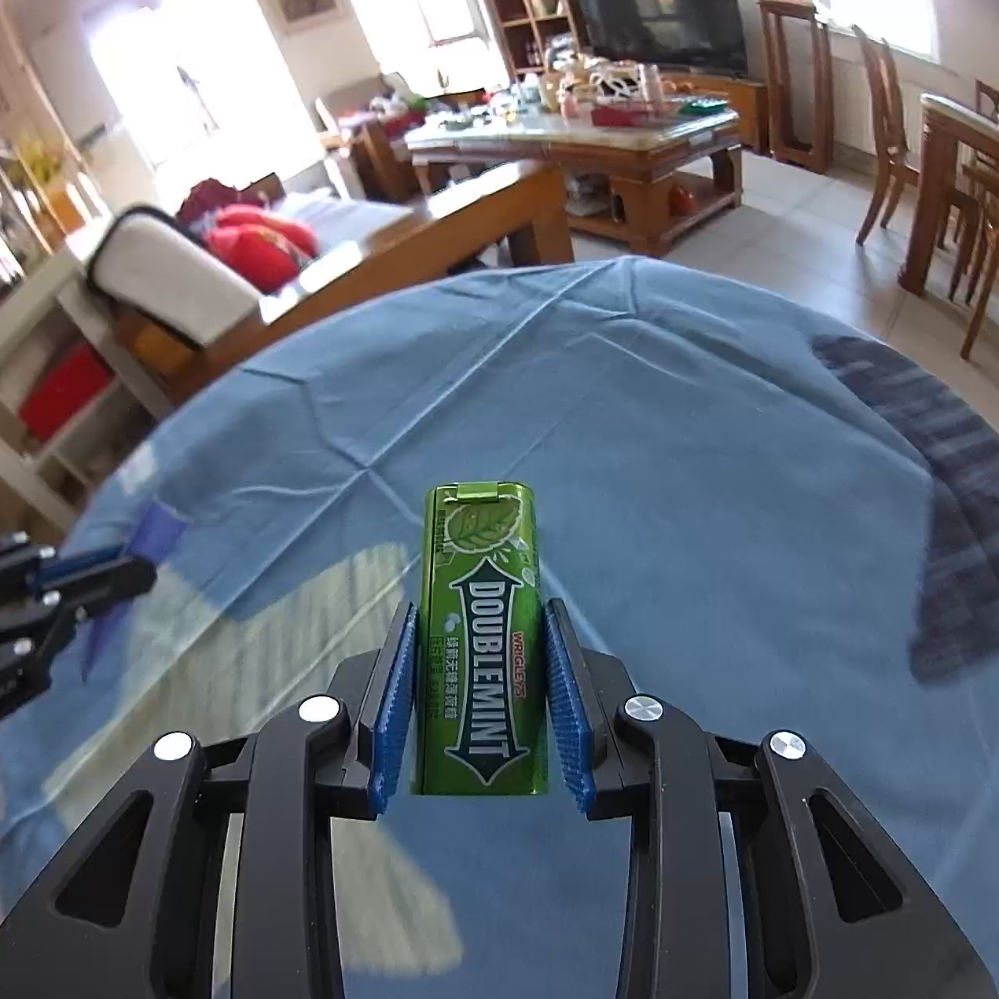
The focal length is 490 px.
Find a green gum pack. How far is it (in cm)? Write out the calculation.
Pixel: (481, 663)
Opposite edges: (419, 638), (541, 638)
Apparent span = 541 - 419 = 122 px
True span ≈ 2.9 cm
Distance from the camera = focal length · true span / apparent span = 490 · 2.9 / 122 = 11.6 cm
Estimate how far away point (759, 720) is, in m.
0.103
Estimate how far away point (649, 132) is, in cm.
124.1
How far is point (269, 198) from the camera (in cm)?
221.1
